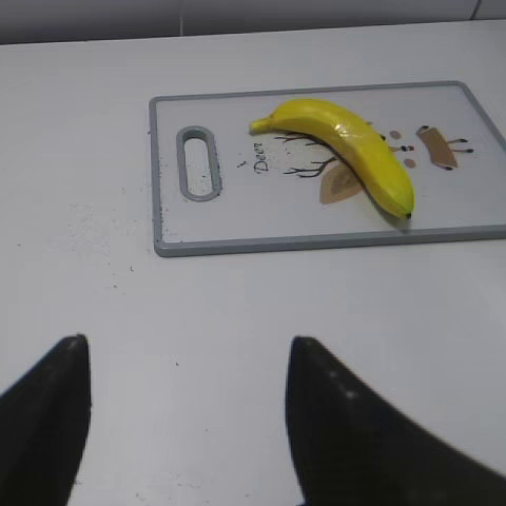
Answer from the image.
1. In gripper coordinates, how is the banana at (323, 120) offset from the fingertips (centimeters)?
Right: 13.6 cm, up: 0.3 cm and forward: 41.9 cm.
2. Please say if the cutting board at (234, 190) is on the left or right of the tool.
Right.
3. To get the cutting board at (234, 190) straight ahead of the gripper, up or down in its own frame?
Down.
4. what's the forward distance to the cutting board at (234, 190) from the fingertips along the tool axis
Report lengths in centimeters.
38.2 cm.
